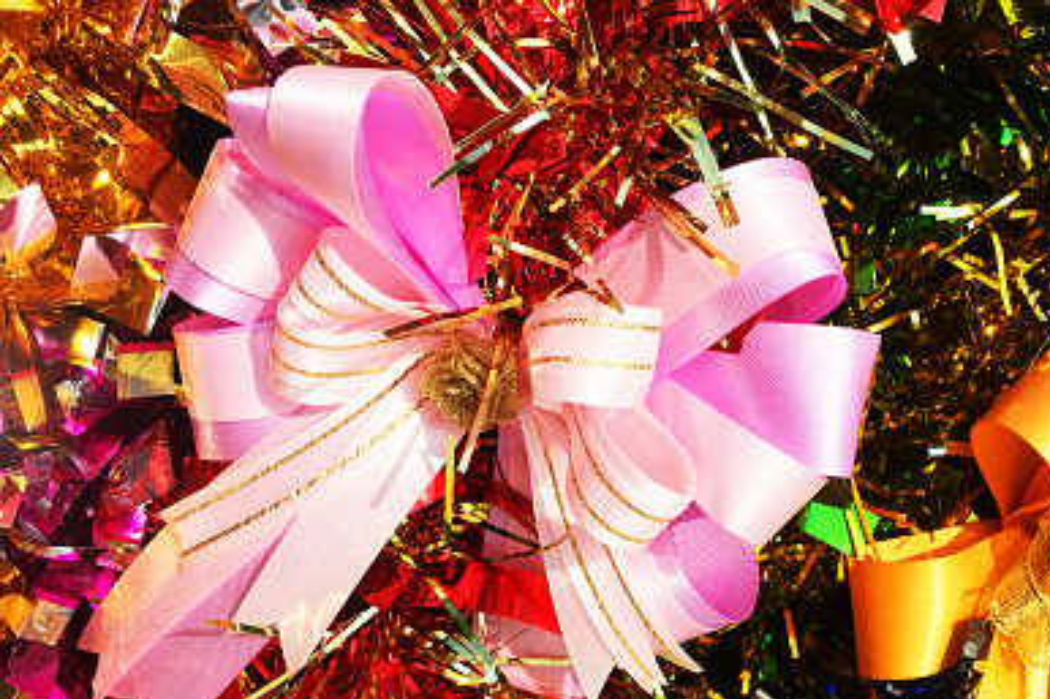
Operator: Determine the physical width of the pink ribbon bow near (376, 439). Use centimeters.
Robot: 14.4 centimeters.
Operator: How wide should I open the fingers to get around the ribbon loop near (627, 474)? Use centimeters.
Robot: 2.5 centimeters.
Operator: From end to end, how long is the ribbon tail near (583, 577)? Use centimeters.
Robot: 6.3 centimeters.
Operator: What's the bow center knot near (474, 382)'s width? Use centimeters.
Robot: 2.1 centimeters.
